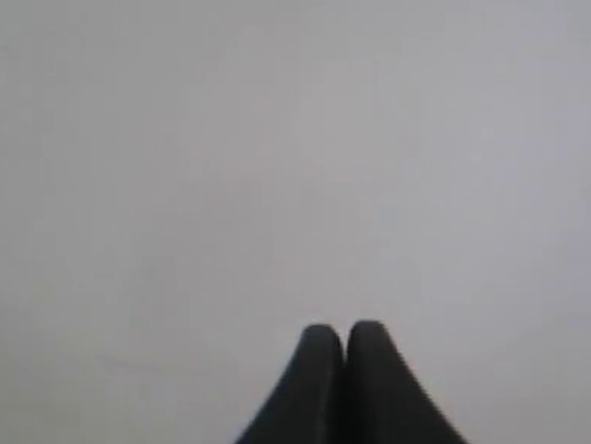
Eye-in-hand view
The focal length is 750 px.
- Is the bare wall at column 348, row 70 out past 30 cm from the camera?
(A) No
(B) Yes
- B
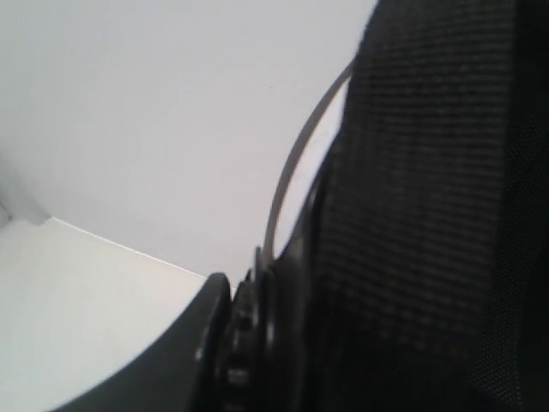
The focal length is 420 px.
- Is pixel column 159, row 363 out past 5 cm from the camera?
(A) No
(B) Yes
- B
